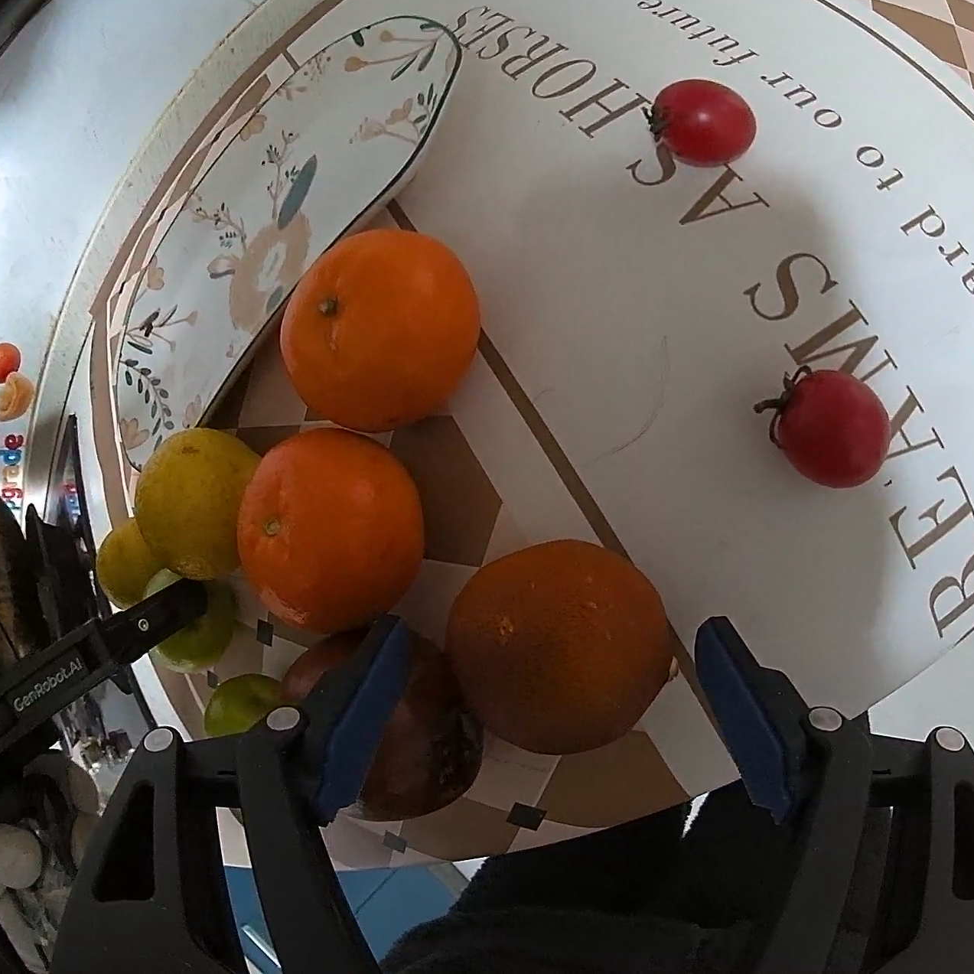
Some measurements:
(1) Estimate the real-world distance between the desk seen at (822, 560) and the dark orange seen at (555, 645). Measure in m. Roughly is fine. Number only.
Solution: 0.08
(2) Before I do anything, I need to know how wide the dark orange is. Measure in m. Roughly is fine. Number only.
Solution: 0.05
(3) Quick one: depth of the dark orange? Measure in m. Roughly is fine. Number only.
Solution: 0.09
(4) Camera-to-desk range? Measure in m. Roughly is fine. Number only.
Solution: 0.12
